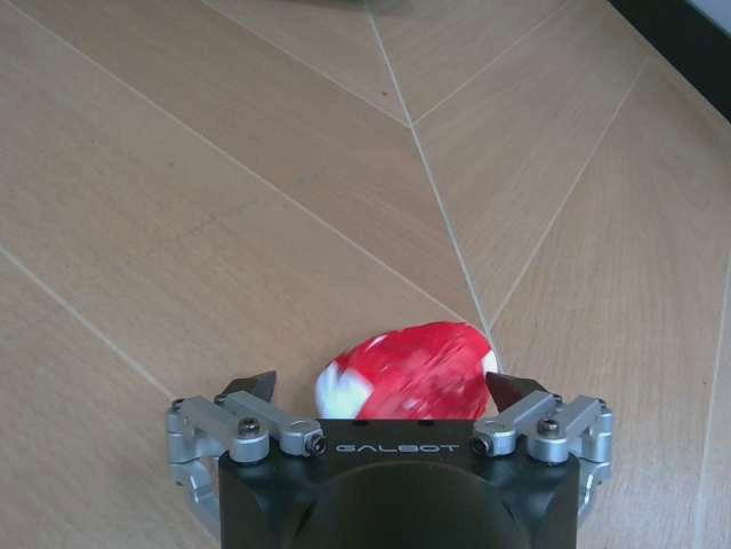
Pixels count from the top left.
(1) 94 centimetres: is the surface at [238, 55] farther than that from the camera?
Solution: no
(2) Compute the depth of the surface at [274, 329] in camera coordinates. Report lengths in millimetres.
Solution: 244
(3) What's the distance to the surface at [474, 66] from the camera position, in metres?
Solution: 0.469
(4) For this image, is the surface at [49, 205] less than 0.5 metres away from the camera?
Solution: yes
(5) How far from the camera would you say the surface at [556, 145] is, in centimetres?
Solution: 41.6
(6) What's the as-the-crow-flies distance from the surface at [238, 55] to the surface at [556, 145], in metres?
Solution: 0.298
